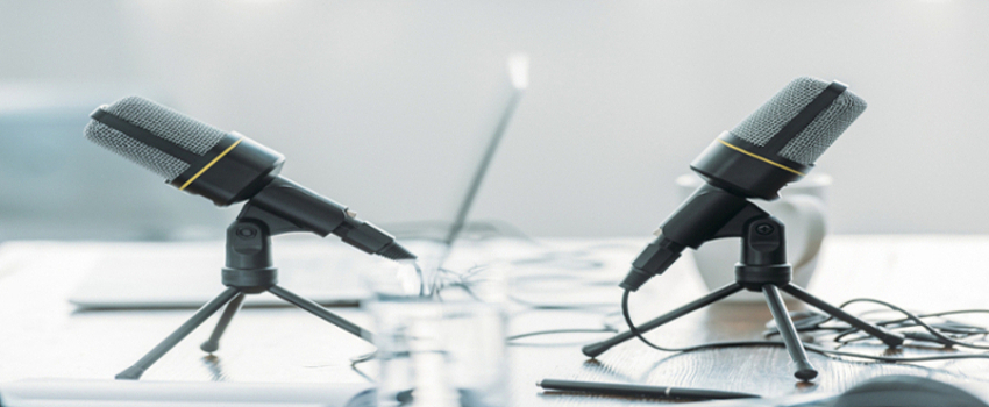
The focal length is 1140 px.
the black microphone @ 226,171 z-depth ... 0.571 metres
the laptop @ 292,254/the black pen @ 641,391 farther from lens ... the laptop
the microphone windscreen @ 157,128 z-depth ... 0.569 metres
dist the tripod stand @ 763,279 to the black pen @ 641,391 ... 0.106 metres
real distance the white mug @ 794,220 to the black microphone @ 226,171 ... 0.353 metres
